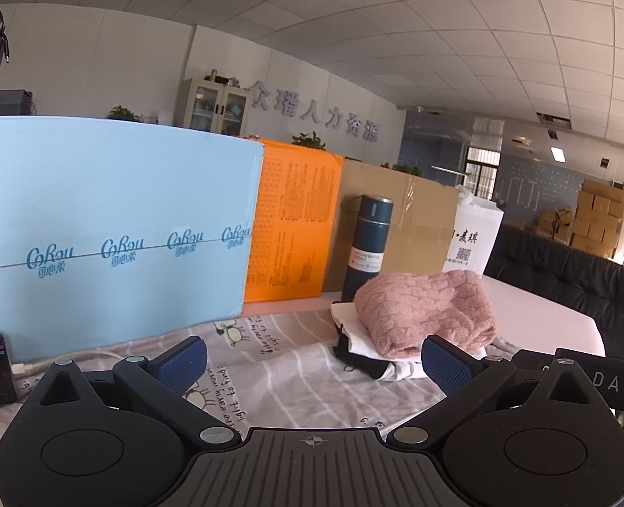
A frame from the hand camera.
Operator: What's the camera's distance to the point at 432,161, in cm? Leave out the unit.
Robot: 625.7
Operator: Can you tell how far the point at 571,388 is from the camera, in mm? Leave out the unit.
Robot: 67
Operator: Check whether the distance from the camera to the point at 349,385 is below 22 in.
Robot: yes
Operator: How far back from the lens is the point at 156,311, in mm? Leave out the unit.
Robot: 378
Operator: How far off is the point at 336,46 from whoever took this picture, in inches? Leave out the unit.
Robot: 141.8
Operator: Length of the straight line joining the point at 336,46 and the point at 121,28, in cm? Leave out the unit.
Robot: 266.9
